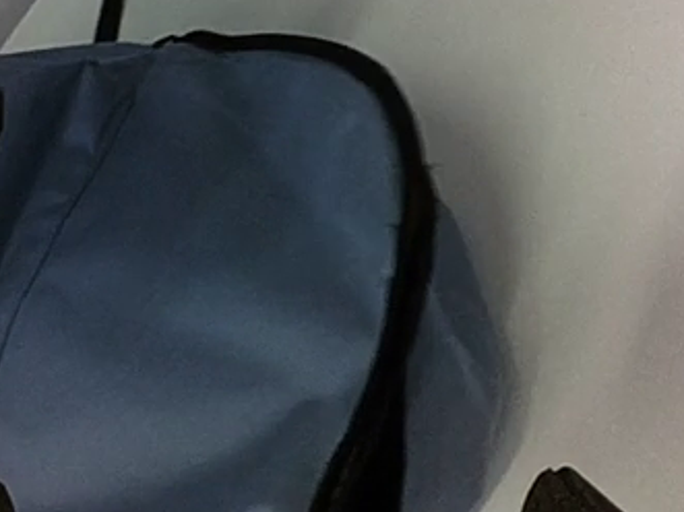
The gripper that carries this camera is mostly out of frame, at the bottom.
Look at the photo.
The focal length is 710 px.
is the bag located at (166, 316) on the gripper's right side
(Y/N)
N.
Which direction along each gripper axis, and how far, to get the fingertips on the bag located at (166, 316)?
Left 4.3cm, down 8.5cm, forward 14.7cm.
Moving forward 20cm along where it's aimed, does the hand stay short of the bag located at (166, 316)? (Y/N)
N.
